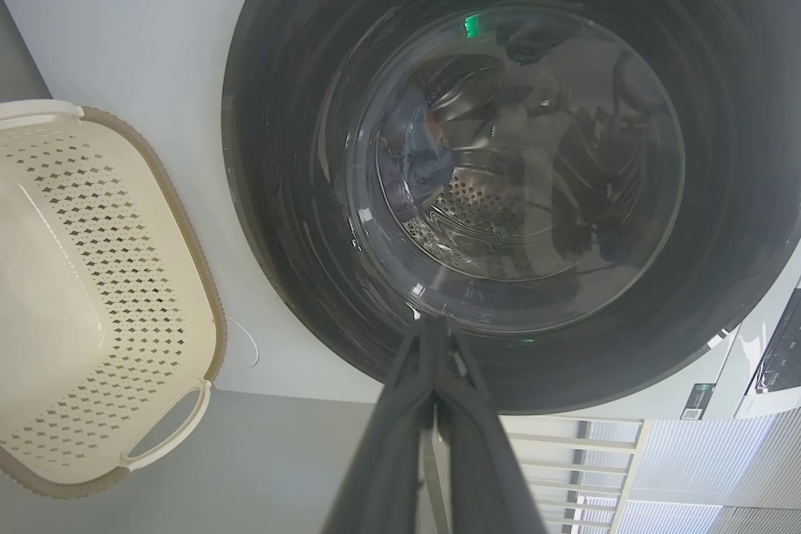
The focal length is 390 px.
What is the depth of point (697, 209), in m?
0.303
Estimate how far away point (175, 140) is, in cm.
36.4
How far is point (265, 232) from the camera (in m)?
0.352
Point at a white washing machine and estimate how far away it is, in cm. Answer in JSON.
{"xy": [663, 307], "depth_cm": 33.9}
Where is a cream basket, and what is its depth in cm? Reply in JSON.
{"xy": [81, 320], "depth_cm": 40.9}
